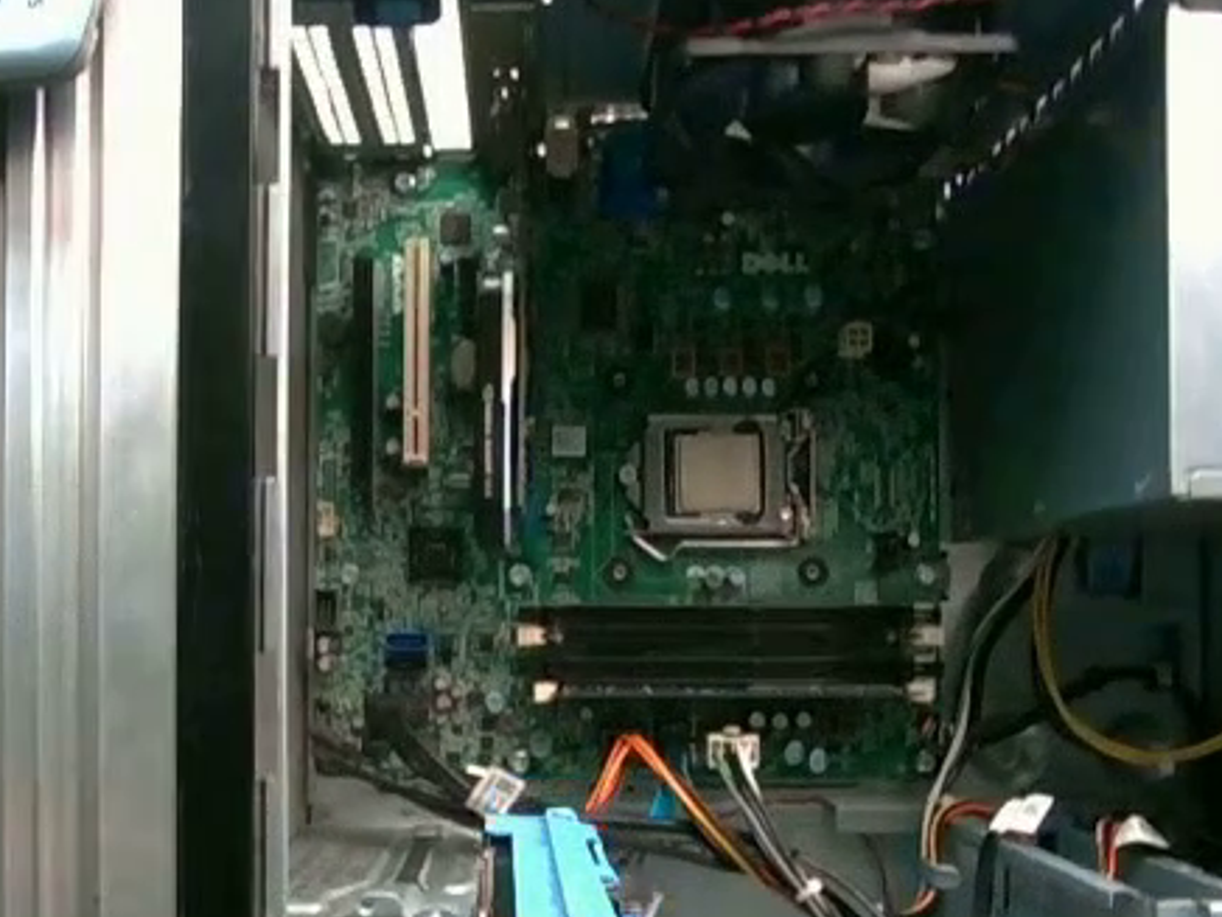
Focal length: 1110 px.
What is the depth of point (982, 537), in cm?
41.5
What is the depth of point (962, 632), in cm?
43.8
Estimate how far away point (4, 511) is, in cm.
45.2
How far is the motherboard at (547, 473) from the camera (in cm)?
43.4
